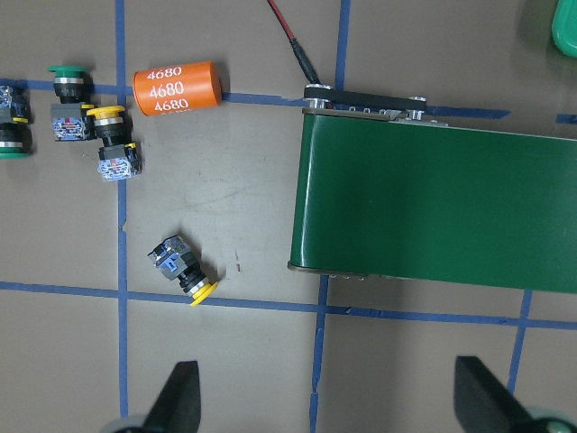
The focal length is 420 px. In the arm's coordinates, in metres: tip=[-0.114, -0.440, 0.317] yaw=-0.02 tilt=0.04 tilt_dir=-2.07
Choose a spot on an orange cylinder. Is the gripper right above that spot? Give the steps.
Orange cylinder: pixel (178, 87)
Spot straight below the gripper: (310, 238)
Offset right in the image: about -0.128 m
Offset up in the image: about 0.150 m
Image right, in the arm's axes = (cos(yaw), sin(yaw)) = (cos(-0.02), sin(-0.02)) = (1.000, -0.020)
Image up, in the arm's axes = (-sin(yaw), cos(yaw)) = (0.020, 1.000)
Move = offset right * image right + offset up * image up = -0.128 * (1.000, -0.020) + 0.150 * (0.020, 1.000) = (-0.125, 0.153) m
Target = tip + move = (-0.114, -0.440) + (-0.125, 0.153) = (-0.239, -0.287) m
Length of the move = sqrt((-0.125)^2 + 0.153^2) = 0.198 m
Lined up (within 0.02 m)? 0.198 >= 0.02, so no
